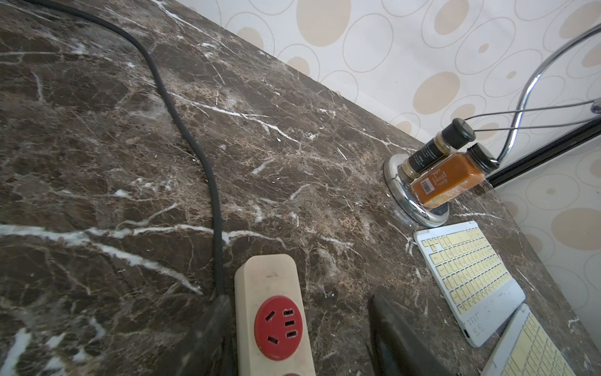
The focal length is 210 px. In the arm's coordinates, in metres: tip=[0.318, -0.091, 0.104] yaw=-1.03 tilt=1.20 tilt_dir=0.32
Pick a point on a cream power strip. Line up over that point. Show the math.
Cream power strip: pixel (274, 346)
Spot straight below the gripper: (249, 327)
Error right in the picture ≈ 0.017 m
Error up in the picture ≈ -0.010 m
Picture right, in the arm's axes = (cos(yaw), sin(yaw)) = (cos(-1.03), sin(-1.03)) = (0.515, -0.857)
Picture up, in the arm's axes = (-sin(yaw), cos(yaw)) = (0.857, 0.515)
Move = error right × picture right + error up × picture up = 0.017 × (0.515, -0.857) + (-0.010) × (0.857, 0.515) = (0.000, -0.020) m
Goal = tip + move = (0.318, -0.091) + (0.000, -0.020) = (0.318, -0.111) m
Distance to move = √(0.000² + (-0.020)²) = 0.02000 m
Lined up to begin with (within 0.02 m)? 0.02000 ≥ 0.02, so no
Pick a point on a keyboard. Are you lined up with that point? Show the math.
Keyboard: pixel (483, 293)
Spot straight below the gripper: (249, 327)
Error right in the picture ≈ 0.380 m
Error up in the picture ≈ 0.064 m
Picture right, in the arm's axes = (cos(yaw), sin(yaw)) = (cos(-1.03), sin(-1.03)) = (0.515, -0.857)
Picture up, in the arm's axes = (-sin(yaw), cos(yaw)) = (0.857, 0.515)
Move = error right × picture right + error up × picture up = 0.380 × (0.515, -0.857) + 0.064 × (0.857, 0.515) = (0.251, -0.293) m
Goal = tip + move = (0.318, -0.091) + (0.251, -0.293) = (0.569, -0.384) m
Distance to move = √(0.251² + (-0.293)²) = 0.386 m
Lined up (within 0.02 m)? 0.386 ≥ 0.02, so no
